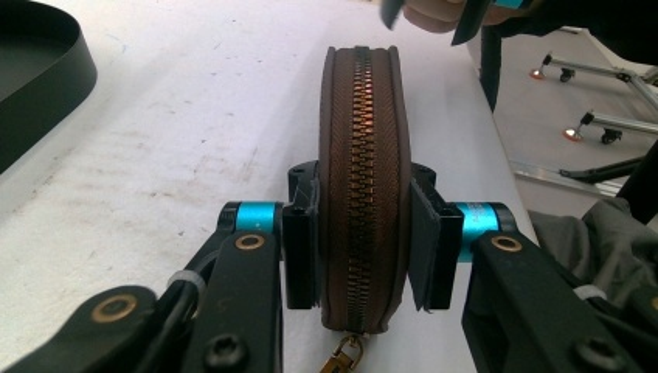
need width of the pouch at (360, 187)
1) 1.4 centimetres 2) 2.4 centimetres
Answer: 2
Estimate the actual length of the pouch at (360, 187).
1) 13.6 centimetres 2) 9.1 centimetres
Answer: 2
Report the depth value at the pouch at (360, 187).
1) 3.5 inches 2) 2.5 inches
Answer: 1
